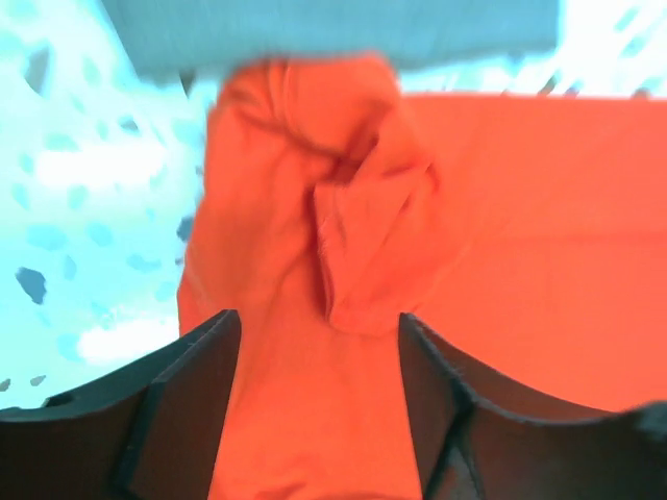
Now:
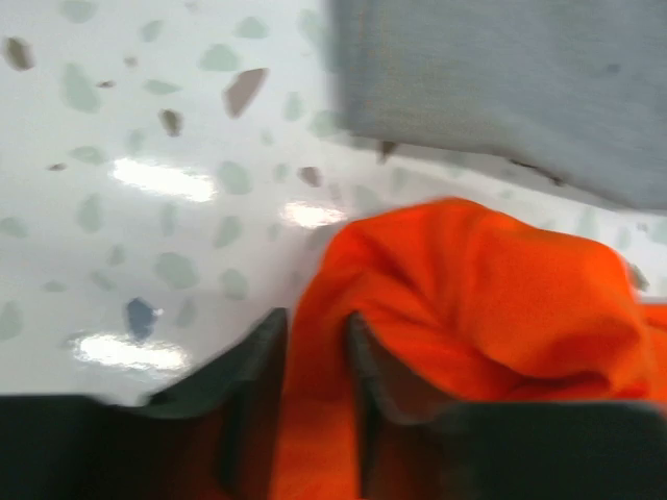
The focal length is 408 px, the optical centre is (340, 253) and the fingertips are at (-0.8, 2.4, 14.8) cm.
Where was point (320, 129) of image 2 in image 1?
[123, 81]
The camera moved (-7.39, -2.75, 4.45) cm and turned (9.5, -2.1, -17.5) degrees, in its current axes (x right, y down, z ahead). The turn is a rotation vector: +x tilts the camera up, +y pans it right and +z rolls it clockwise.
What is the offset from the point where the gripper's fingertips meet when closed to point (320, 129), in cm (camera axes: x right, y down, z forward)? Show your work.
Same point in image 1: (123, 81)
Lens distortion: small
Without the rotation = (123, 81) rotated by (-9.5, 2.1, 17.5) degrees = (201, 108)
Parallax in x = 201 - 320 = -119 px
Pixels from centre = 201 - 340 = -139 px
Depth = (focal length * move right - pixels from centre * move ahead) / parallax = (408 * (-7.39) - (-139) * 4.45) / (-119) = (-3015.12 - (-618.55)) / (-119) = -2396.57 / (-119) = 20.1 cm
Right of the camera = (x - centre x) * depth / focal length = (320 - 340) * 20.1 / 408 = -1.0 cm
Down from the camera = (y - centre y) * depth / focal length = (129 - 253) * 20.1 / 408 = -6.1 cm
Offset = (right, down, depth) - fingertips = (-1.0, -6.1, 20.1) - (-0.8, 2.4, 14.8) = (-0.2, -8.5, 5.3) cm
Between the fingers? no
